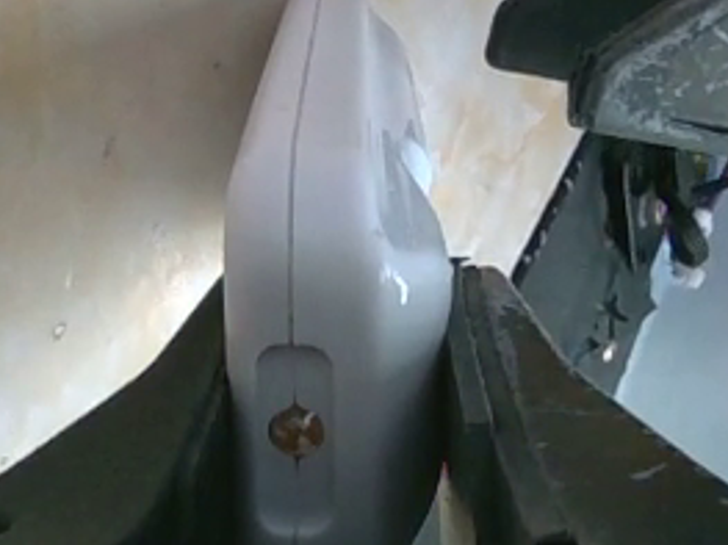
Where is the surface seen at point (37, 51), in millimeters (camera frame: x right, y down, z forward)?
(-46, -31, 166)

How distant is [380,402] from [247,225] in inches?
0.79

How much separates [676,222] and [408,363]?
15.52 inches

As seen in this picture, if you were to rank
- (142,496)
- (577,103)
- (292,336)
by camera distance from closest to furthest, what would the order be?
(142,496), (292,336), (577,103)

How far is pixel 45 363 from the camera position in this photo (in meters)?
0.182

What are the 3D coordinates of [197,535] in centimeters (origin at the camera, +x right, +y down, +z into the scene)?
(-1.0, 1.6, 7.6)

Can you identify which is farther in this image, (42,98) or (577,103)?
(577,103)

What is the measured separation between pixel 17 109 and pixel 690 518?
115 millimetres

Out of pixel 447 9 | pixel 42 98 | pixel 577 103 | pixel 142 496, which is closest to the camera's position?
pixel 142 496

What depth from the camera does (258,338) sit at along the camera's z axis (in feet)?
0.347

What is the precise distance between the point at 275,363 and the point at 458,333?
0.029m

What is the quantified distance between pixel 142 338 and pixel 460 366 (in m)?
0.094

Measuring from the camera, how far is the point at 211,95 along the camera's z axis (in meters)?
0.205

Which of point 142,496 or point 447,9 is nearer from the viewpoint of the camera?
point 142,496

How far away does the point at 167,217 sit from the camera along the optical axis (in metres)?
0.201

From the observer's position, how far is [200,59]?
0.201 metres

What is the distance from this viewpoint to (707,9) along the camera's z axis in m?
0.186

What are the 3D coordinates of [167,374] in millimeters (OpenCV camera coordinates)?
(-18, 9, 111)

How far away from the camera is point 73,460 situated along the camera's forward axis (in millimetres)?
90

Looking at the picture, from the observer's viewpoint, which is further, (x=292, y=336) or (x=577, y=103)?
(x=577, y=103)

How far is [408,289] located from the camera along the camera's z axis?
108 mm

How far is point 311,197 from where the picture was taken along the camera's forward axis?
105mm
